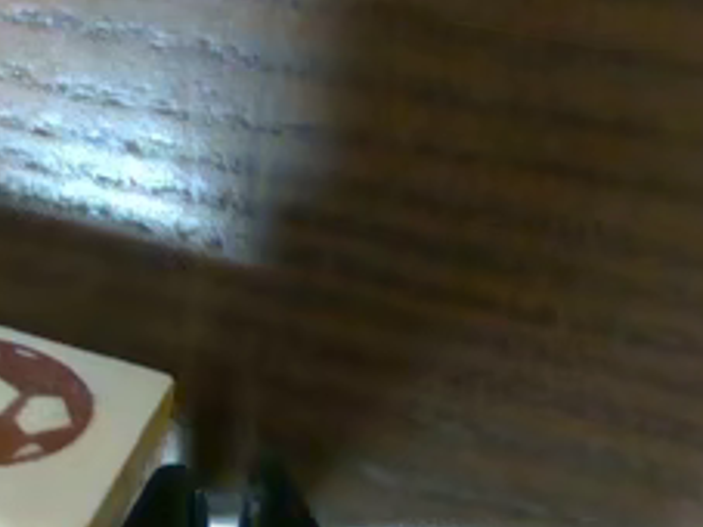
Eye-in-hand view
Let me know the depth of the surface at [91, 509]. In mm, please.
About 77mm
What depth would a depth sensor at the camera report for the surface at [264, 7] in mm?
About 87mm
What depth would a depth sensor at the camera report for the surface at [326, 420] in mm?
About 98mm
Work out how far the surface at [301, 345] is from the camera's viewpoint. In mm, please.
About 96mm
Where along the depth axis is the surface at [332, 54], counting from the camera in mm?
About 88mm
